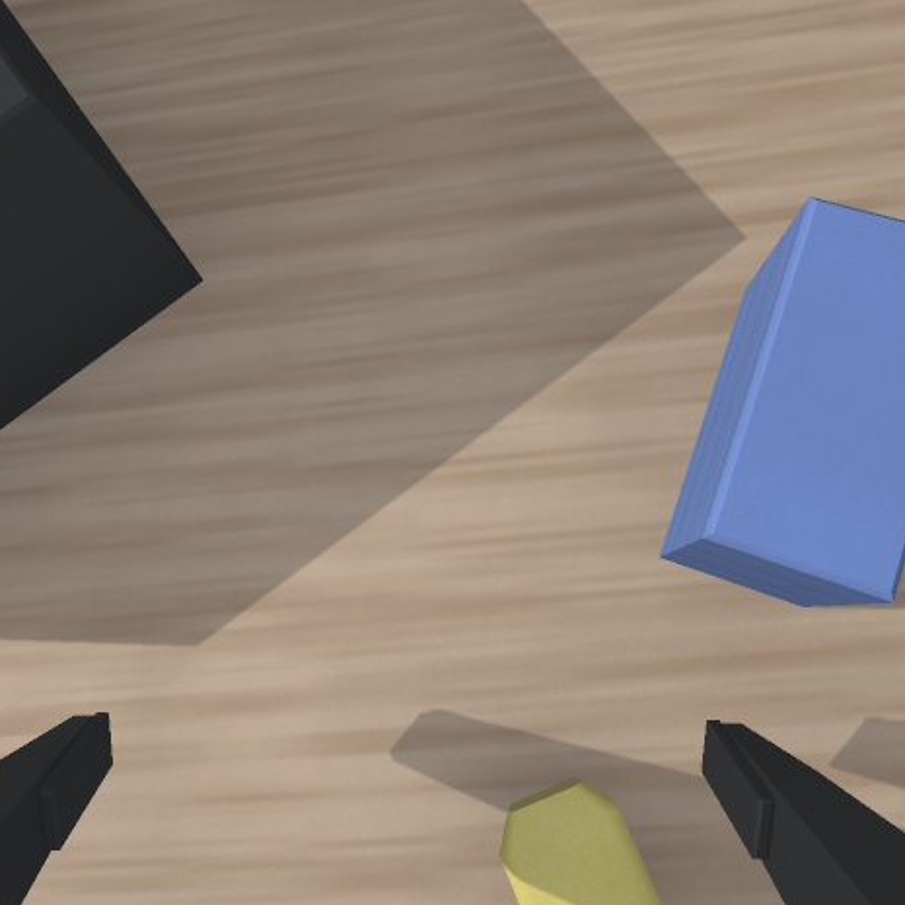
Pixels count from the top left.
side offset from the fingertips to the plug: 31 mm right
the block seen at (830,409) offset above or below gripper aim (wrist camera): 60 mm up
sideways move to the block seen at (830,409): 66 mm right
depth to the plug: 145 mm
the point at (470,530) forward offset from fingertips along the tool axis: 36 mm
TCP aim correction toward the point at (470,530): 13 mm right, then 27 mm up
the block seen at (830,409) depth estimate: 127 mm
